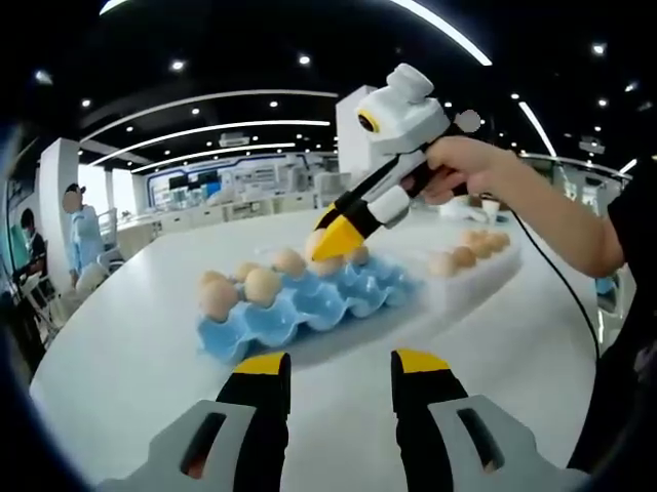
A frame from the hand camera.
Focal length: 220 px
**Is the spot at pixel (x=425, y=152) set back farther from the camera than the white tray at (x=481, y=269)? Write 1 for yes and 0 for no.**
0

**The white tray at (x=481, y=269) and the blue egg tray at (x=308, y=308): distance? A rough figure will do. Write numbers in words.**
Twenty-three centimetres

**What is the depth value of the spot at pixel (x=226, y=202)? A rough figure will do. Write numbers in words.**
Two hundred fifty-five centimetres

**Which has the lower depth value, the blue egg tray at (x=308, y=308) or the spot at pixel (x=337, y=420)?**
The spot at pixel (x=337, y=420)

**Distance of the spot at pixel (x=458, y=249) from the lens? A rough figure will do. Write numbers in words.**
Twenty-seven centimetres

**Does the spot at pixel (x=298, y=229) appear deeper in the image than the spot at pixel (x=370, y=99)? Write 1 for yes and 0 for no.**
1

